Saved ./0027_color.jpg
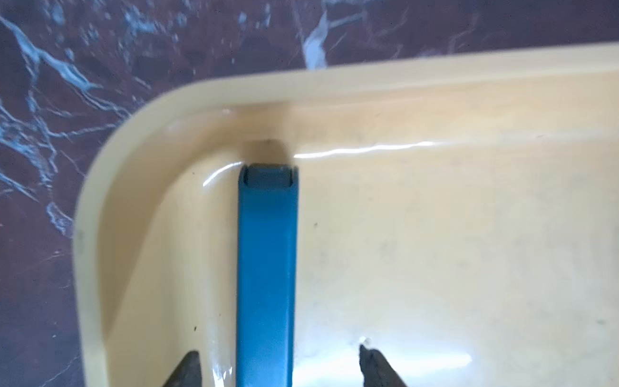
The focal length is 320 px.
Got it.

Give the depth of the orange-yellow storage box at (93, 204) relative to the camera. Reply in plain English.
94mm, roughly.
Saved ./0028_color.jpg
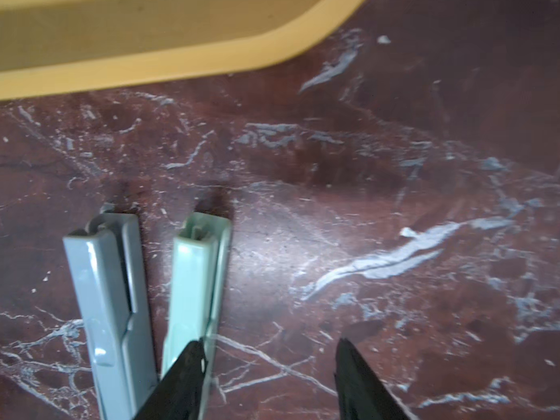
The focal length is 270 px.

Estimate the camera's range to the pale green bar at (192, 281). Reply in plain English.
Estimated at 143mm.
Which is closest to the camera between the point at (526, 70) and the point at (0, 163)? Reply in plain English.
The point at (526, 70), it seems.
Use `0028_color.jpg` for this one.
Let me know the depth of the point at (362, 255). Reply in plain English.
173mm, roughly.
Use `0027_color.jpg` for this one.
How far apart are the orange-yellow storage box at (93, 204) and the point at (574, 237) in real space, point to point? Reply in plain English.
About 230mm, straight-line.
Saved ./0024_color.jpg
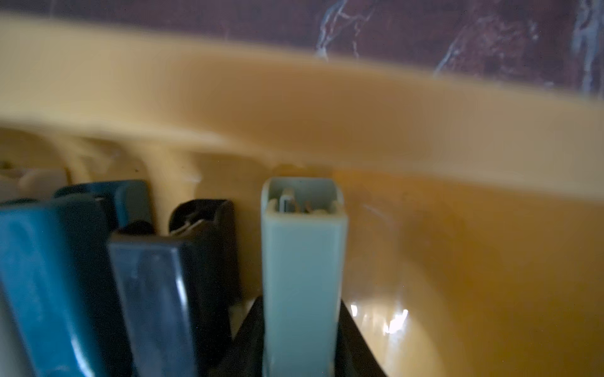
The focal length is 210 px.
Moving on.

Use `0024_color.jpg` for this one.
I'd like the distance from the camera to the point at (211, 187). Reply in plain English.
89mm.
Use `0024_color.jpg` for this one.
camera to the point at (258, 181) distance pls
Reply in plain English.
Close to 88mm.
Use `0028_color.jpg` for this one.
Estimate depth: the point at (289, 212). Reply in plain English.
The depth is 168mm.
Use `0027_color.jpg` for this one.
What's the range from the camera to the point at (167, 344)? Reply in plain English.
149mm.
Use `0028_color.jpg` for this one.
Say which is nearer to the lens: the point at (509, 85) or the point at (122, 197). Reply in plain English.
It's the point at (509, 85).
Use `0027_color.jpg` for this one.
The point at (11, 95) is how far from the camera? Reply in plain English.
Estimated at 151mm.
